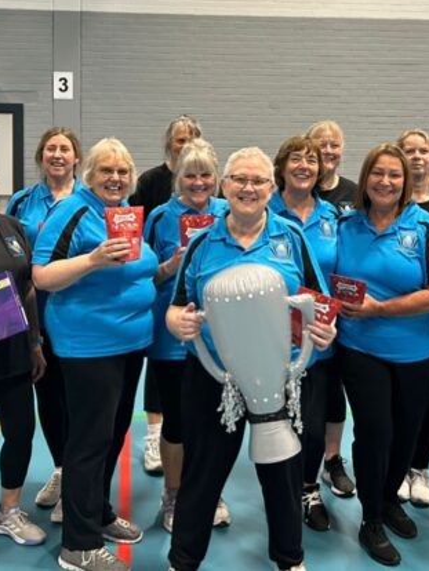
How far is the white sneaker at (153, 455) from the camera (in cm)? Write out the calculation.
Edges: (152, 434), (152, 475)
Actual size parallel to the image plane ≈ 25.0 cm
Apparent size = 475 − 434 = 41 px
Focal length ≈ 720 px
Depth = focal length × actual size ÷ apparent size = 720 × 25.0 ÷ 41 = 439.0 cm
